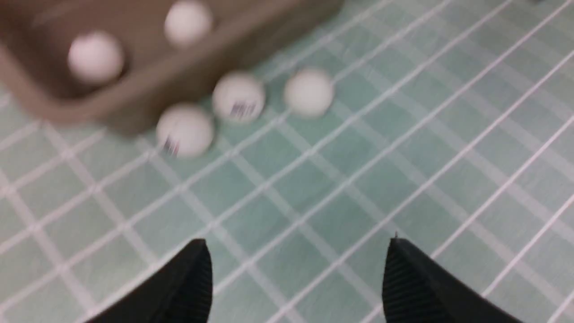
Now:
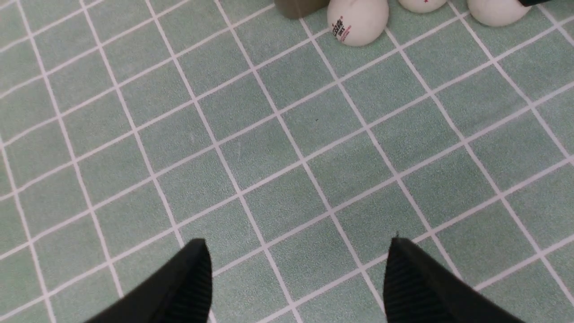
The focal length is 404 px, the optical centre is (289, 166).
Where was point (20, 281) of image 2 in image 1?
out of view
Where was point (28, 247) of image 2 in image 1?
out of view
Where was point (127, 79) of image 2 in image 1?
out of view
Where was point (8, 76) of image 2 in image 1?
out of view
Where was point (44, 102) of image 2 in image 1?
out of view
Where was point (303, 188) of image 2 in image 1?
hidden
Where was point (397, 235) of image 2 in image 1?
on the gripper
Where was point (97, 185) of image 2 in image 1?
out of view
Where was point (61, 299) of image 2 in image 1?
out of view
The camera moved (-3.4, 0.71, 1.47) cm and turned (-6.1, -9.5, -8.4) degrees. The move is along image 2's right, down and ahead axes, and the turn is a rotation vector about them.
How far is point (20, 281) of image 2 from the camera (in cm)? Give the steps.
In image 1: out of view, so can't triangulate
Depth ≈ 27.4 cm
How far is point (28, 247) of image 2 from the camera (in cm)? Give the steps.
In image 1: out of view, so can't triangulate
Depth ≈ 28.0 cm
